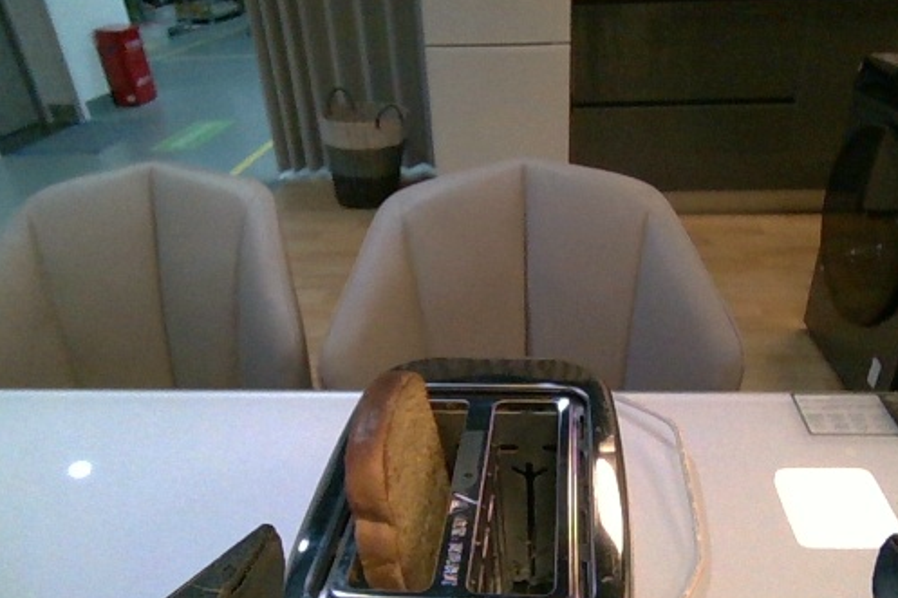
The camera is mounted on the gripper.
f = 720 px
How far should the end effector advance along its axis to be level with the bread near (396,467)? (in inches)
7.4 inches.
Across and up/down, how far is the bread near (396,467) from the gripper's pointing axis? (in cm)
The gripper should go 6.4 centimetres to the left and 12.1 centimetres down.
